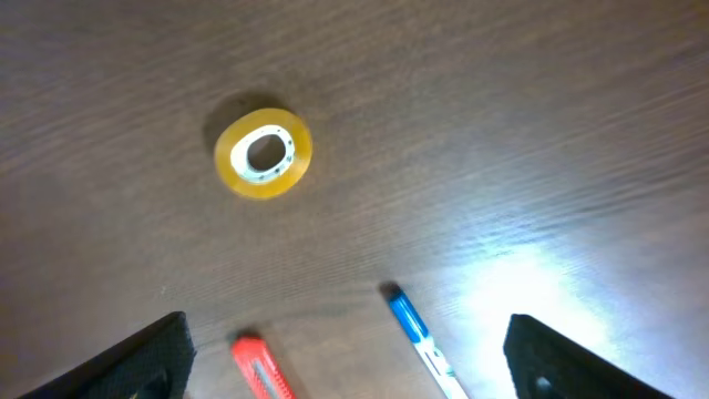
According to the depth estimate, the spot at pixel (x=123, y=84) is 22.0 cm from the camera.
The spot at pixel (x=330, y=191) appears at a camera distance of 24.1 cm.
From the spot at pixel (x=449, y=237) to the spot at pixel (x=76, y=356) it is 28.7 cm.
